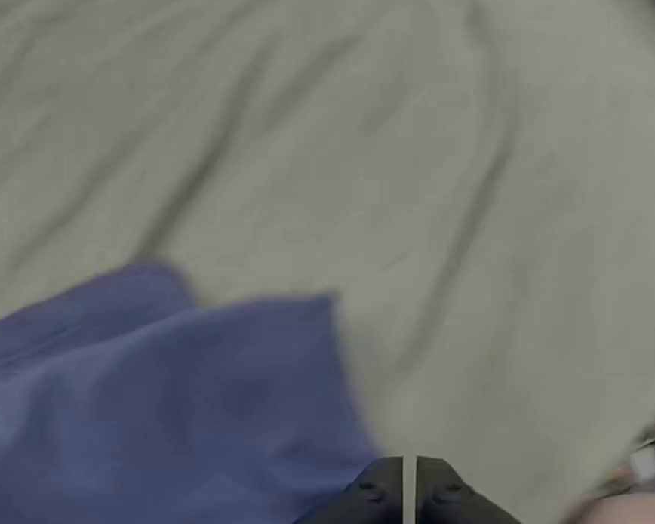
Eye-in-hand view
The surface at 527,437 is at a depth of 183 mm.
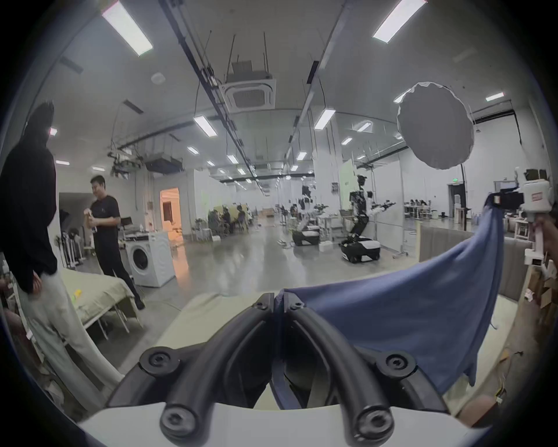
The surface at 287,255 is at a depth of 3644 mm.
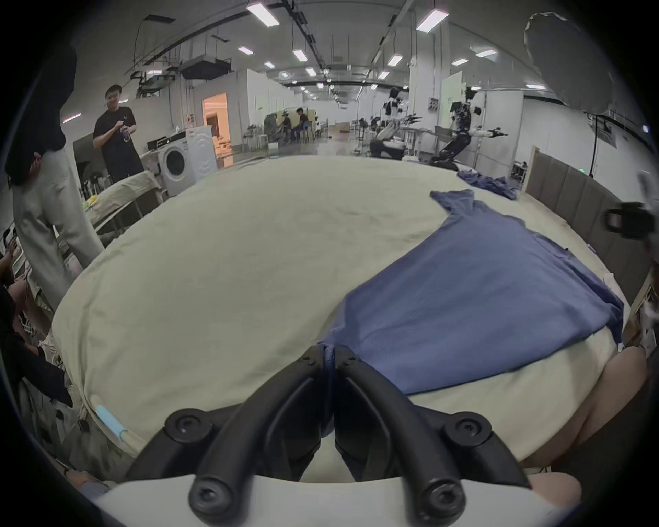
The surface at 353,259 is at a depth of 243 mm.
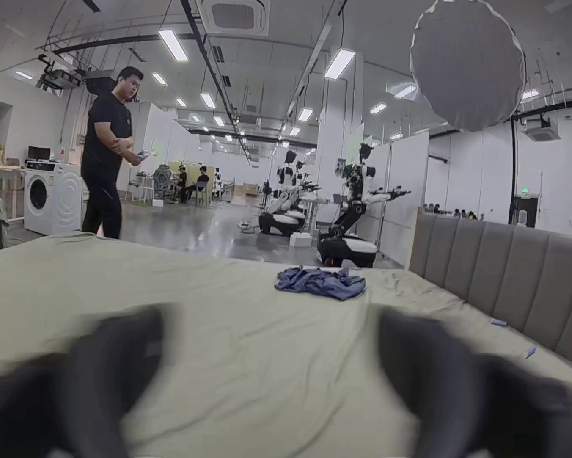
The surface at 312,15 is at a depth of 4274 mm.
